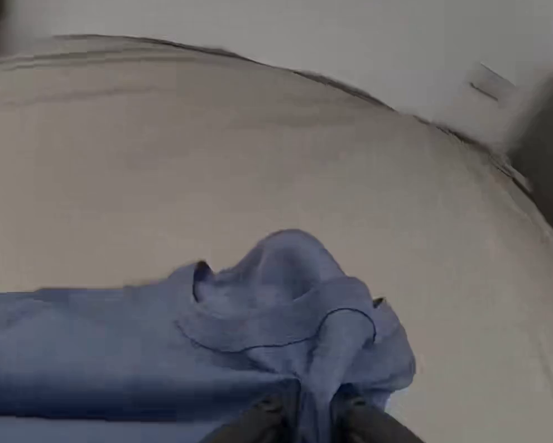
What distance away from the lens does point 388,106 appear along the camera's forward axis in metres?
1.03

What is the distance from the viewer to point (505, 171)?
0.95 metres

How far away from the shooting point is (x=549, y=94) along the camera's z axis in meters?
0.83

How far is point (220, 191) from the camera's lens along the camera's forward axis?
461 millimetres

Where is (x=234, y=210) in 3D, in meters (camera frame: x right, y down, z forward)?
(-0.058, -0.015, 0.437)

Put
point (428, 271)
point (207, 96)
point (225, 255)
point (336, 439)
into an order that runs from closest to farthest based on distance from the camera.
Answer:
point (336, 439) → point (225, 255) → point (428, 271) → point (207, 96)

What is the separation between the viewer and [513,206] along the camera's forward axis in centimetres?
72.9

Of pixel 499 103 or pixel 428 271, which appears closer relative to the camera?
pixel 428 271

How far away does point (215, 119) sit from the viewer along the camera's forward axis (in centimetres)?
62.2

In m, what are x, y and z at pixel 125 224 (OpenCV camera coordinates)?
(-0.190, 0.001, 0.374)

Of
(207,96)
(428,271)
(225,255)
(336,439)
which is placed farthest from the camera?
(207,96)

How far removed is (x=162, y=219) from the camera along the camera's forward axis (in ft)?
1.29

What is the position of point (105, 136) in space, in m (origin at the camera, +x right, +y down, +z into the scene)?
(-0.303, -0.153, 0.504)

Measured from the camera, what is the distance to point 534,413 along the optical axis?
0.28 meters

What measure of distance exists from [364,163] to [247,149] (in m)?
0.24

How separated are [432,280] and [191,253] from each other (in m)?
0.34

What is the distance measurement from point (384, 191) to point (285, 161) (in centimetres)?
19.2

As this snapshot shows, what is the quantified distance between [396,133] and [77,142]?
2.535 feet

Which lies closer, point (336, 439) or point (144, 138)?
point (336, 439)

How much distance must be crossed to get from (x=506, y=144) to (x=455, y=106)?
268 millimetres

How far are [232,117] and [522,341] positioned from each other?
0.68 meters

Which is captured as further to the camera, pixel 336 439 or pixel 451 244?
pixel 451 244

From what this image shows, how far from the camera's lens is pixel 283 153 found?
1.908 feet
